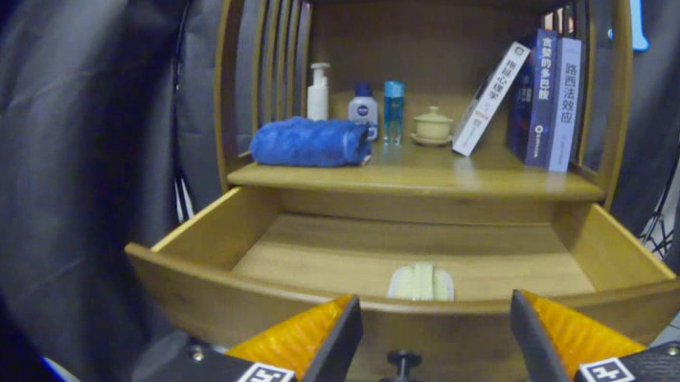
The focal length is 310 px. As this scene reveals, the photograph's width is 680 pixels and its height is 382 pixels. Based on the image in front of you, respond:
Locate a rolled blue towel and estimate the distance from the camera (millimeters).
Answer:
(309, 142), 444 millimeters

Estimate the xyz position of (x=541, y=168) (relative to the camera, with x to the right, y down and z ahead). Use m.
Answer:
(0.321, -0.040, 0.429)

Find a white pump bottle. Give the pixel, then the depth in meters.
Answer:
(318, 93), 0.622 meters

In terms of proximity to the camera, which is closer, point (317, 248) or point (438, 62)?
point (317, 248)

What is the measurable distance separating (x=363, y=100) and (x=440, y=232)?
0.340 m

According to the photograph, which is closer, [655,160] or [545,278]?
[545,278]

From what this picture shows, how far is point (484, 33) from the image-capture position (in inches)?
22.30

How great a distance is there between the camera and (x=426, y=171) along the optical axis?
1.420 ft

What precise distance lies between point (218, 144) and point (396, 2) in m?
0.524

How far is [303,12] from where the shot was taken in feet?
1.994

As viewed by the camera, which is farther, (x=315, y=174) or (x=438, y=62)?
(x=438, y=62)

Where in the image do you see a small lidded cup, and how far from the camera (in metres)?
(433, 126), 0.566 metres

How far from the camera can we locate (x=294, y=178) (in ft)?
1.370

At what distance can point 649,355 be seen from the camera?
44 mm

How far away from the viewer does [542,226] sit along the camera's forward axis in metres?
0.463

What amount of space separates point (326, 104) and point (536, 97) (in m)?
0.414

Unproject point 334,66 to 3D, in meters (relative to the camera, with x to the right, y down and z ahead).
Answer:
(-0.028, -0.324, 0.677)

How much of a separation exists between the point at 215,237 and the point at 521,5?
73.1cm

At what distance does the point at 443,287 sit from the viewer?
1.037ft

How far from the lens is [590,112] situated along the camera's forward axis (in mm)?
353
